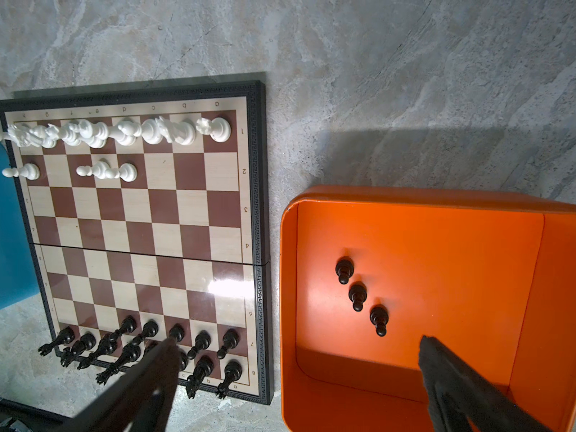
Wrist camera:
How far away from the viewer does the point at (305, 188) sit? 212 millimeters
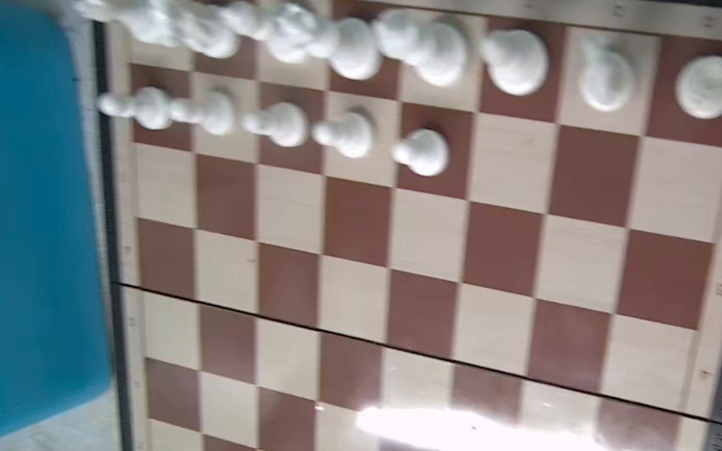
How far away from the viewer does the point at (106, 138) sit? 299 millimeters
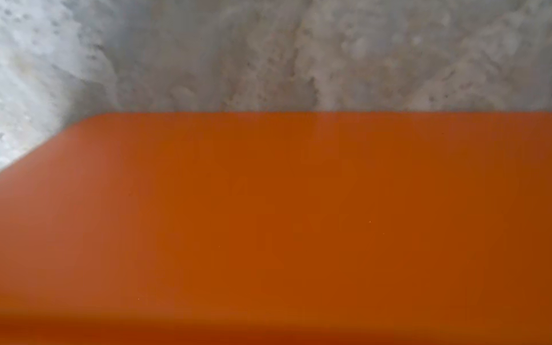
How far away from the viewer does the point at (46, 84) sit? 77 millimeters
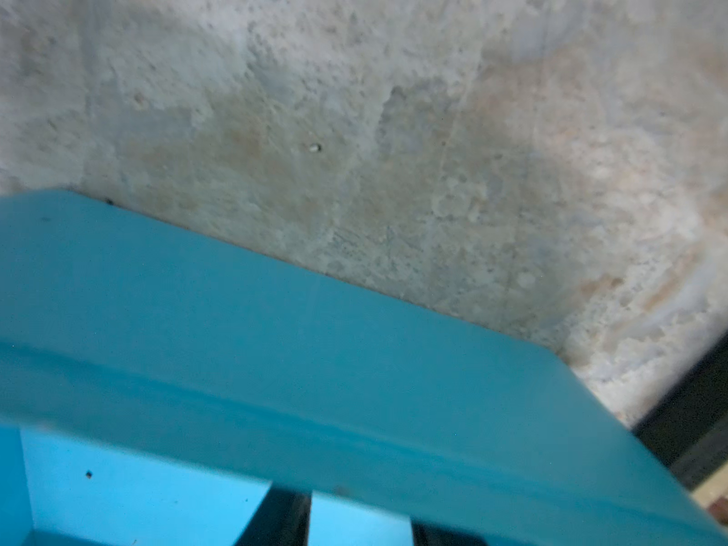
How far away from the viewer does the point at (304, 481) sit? 36 millimeters
